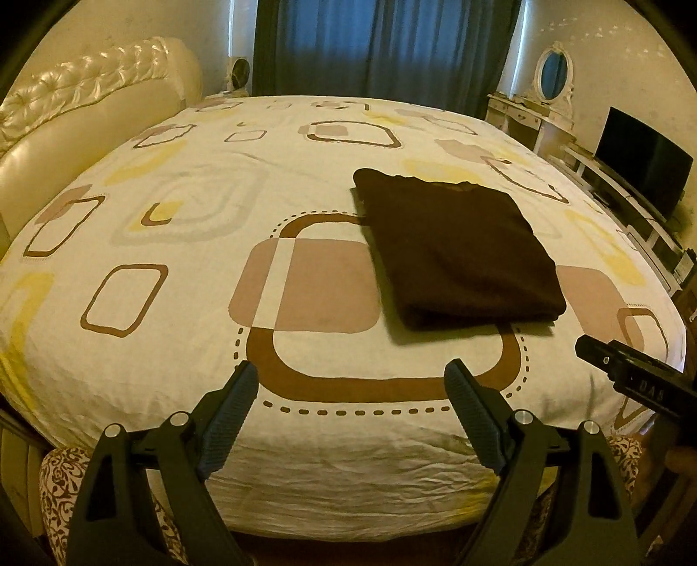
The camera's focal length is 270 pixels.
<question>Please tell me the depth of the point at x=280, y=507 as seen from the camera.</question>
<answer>12.0 cm</answer>
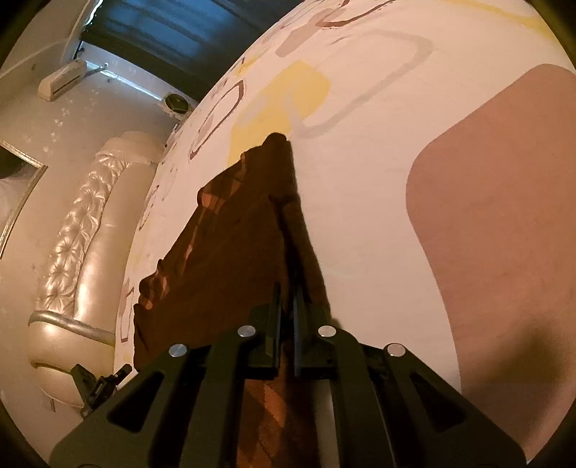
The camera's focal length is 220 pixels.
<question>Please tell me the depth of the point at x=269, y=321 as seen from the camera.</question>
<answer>8.5 cm</answer>
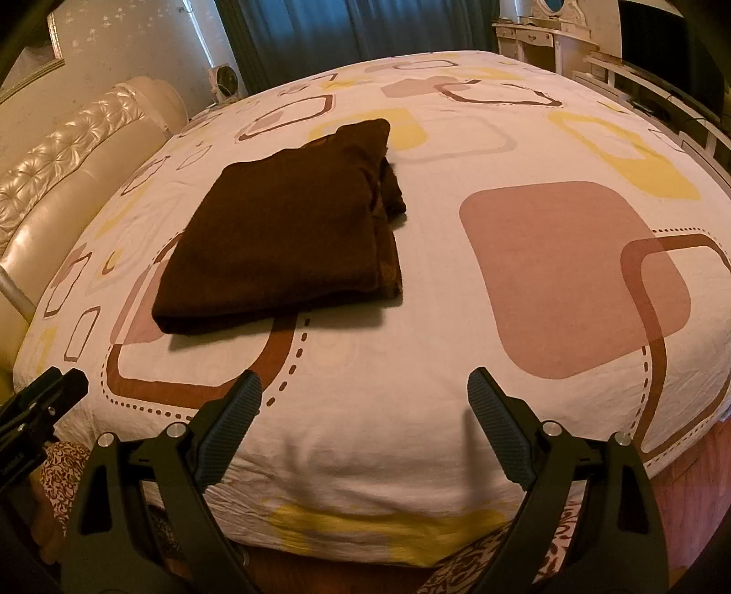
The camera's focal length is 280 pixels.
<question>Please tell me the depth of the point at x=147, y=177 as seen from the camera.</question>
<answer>72.7 cm</answer>
